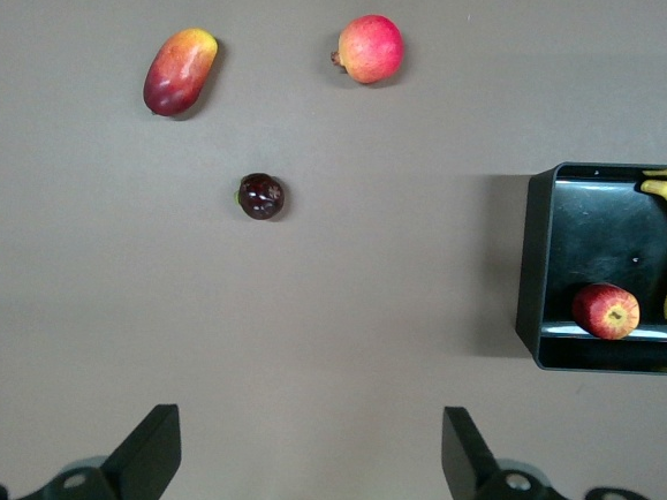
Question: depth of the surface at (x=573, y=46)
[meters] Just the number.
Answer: 0.570

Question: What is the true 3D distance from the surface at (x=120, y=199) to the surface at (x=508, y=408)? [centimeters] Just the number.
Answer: 63.2

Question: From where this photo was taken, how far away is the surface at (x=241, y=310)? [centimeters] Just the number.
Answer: 64.5

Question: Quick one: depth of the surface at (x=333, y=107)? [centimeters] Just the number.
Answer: 60.1

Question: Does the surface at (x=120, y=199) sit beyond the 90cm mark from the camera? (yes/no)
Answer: No.

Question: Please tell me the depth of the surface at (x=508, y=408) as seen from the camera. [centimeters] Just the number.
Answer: 63.2

